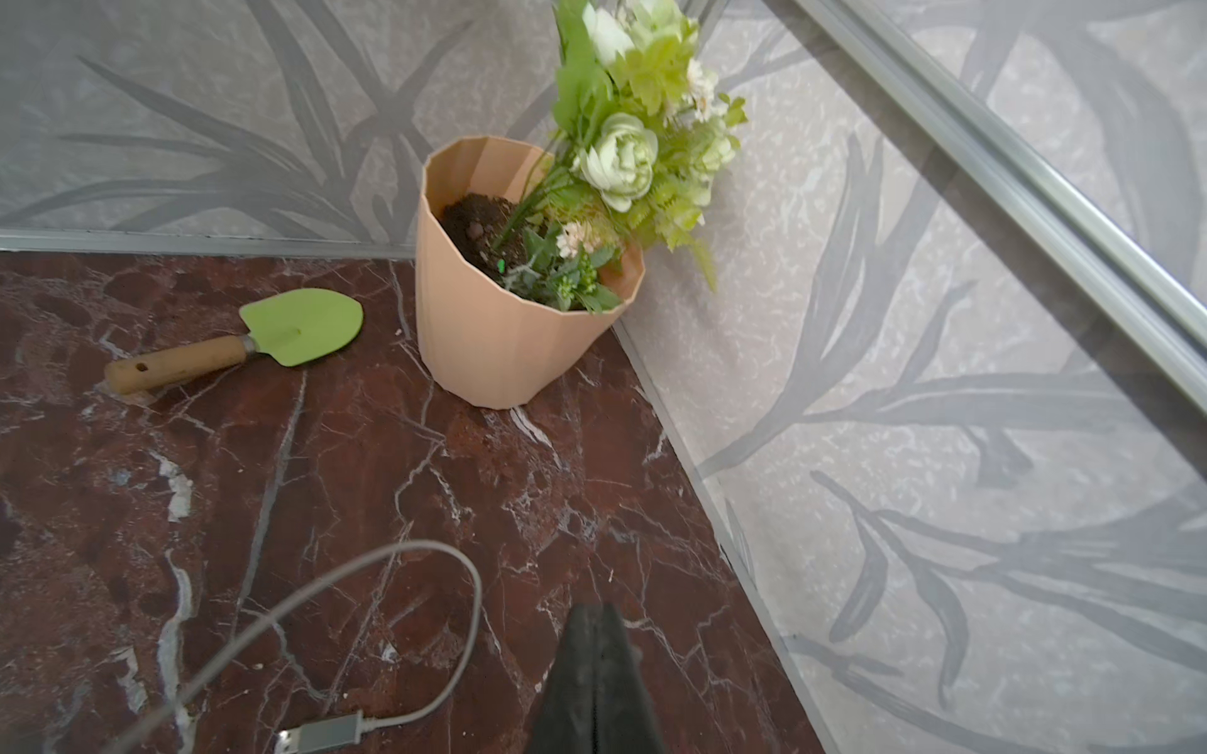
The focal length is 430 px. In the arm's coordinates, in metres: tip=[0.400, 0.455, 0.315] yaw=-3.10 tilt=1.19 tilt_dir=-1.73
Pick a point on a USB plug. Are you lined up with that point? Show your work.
USB plug: at (320, 724)
Going straight down, the gripper lands at: (400, 709)
Error right in the picture ~ -0.048 m
Error up in the picture ~ -0.008 m
Picture right, in the arm's axes = (cos(yaw), sin(yaw)) = (cos(-3.10), sin(-3.10)) = (-0.999, -0.042)
Picture up, in the arm's axes = (-sin(yaw), cos(yaw)) = (0.042, -0.999)
Move = error right * picture right + error up * picture up = -0.048 * (-0.999, -0.042) + (-0.008) * (0.042, -0.999) = (0.048, 0.010) m
Goal = tip + move = (0.400, 0.455) + (0.048, 0.010) = (0.448, 0.465) m
Distance to move = sqrt(0.048**2 + 0.010**2) = 0.049 m
Lined up (within 0.02 m)? 0.049 >= 0.02, so no
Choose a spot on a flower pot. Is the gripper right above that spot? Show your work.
Flower pot: at (510, 327)
Going straight down, the gripper lands at: (400, 709)
Error right in the picture ~ 0.005 m
Error up in the picture ~ 0.213 m
Picture right, in the arm's axes = (cos(yaw), sin(yaw)) = (cos(-3.10), sin(-3.10)) = (-0.999, -0.042)
Picture up, in the arm's axes = (-sin(yaw), cos(yaw)) = (0.042, -0.999)
Move = error right * picture right + error up * picture up = 0.005 * (-0.999, -0.042) + 0.213 * (0.042, -0.999) = (0.004, -0.213) m
Goal = tip + move = (0.400, 0.455) + (0.004, -0.213) = (0.404, 0.242) m
Distance to move = sqrt(0.004**2 + (-0.213)**2) = 0.213 m
Lined up (within 0.02 m)? 0.213 >= 0.02, so no
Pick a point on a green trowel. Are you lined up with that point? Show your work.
Green trowel: at (287, 332)
Going straight down, the gripper lands at: (400, 709)
Error right in the picture ~ -0.168 m
Error up in the picture ~ 0.263 m
Picture right, in the arm's axes = (cos(yaw), sin(yaw)) = (cos(-3.10), sin(-3.10)) = (-0.999, -0.042)
Picture up, in the arm's axes = (-sin(yaw), cos(yaw)) = (0.042, -0.999)
Move = error right * picture right + error up * picture up = -0.168 * (-0.999, -0.042) + 0.263 * (0.042, -0.999) = (0.179, -0.256) m
Goal = tip + move = (0.400, 0.455) + (0.179, -0.256) = (0.579, 0.199) m
Distance to move = sqrt(0.179**2 + (-0.256)**2) = 0.312 m
Lined up (within 0.02 m)? 0.312 >= 0.02, so no
